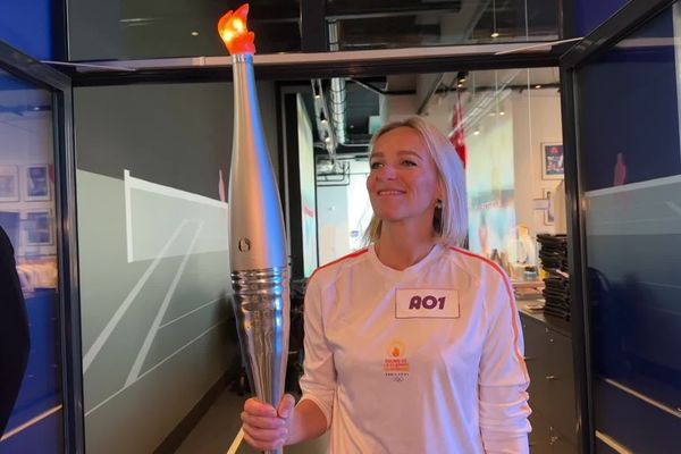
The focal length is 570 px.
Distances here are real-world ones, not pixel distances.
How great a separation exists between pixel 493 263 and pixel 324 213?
17902 mm

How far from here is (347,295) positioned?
4.03 feet

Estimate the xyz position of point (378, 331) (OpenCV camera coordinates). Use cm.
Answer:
(8, 21, 114)

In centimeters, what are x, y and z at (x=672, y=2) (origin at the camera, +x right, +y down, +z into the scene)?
(83, -56, 141)

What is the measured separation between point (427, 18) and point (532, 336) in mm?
1653

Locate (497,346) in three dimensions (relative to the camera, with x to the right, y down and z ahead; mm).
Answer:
(313, 238, 1127)

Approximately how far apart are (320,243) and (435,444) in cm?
1689

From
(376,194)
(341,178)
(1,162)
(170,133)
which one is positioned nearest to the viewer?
(376,194)

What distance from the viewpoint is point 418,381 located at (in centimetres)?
110

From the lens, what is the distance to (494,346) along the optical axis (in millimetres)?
1128

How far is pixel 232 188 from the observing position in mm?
710

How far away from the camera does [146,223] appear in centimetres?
361

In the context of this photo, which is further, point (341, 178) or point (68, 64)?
point (341, 178)

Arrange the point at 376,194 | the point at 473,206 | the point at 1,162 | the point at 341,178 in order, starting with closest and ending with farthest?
the point at 376,194, the point at 1,162, the point at 473,206, the point at 341,178

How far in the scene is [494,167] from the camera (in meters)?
7.26

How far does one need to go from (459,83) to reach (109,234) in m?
5.58

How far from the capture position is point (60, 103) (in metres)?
2.15

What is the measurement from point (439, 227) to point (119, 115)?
253cm

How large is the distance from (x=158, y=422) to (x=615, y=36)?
3.48 meters

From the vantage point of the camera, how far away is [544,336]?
2.68 metres

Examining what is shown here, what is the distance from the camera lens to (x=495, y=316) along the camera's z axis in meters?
1.14

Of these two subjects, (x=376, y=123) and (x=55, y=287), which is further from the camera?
(x=376, y=123)
